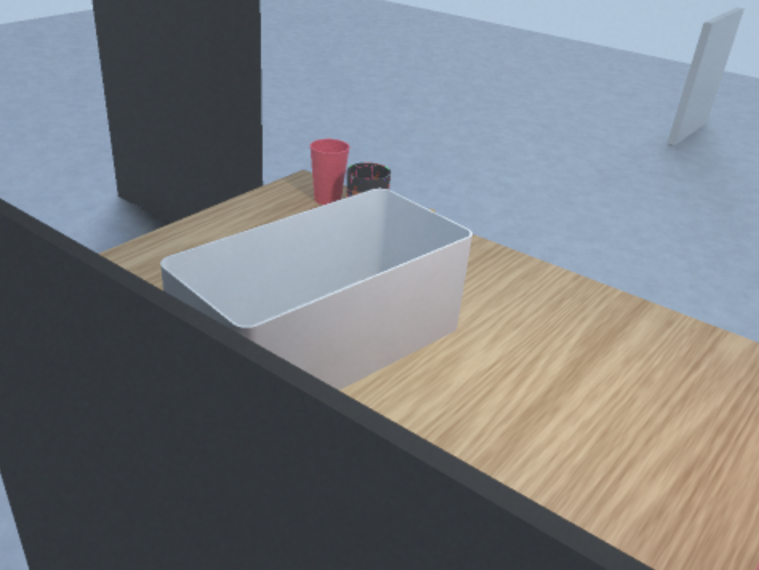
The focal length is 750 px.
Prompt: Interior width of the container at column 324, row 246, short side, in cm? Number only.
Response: 18

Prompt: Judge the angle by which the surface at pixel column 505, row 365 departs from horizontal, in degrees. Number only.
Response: 0

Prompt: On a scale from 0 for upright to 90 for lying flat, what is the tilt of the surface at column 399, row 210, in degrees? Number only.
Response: 0

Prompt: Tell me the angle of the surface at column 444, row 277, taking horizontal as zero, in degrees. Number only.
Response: 90

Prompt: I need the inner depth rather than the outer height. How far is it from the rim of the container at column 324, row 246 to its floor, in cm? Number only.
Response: 15

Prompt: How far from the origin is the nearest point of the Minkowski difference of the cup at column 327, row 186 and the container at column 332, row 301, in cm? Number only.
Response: 25

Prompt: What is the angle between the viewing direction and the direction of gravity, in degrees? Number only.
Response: 59

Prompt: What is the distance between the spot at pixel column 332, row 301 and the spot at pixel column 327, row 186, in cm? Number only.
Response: 56

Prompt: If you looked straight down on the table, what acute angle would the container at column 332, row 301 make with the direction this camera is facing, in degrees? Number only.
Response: 44

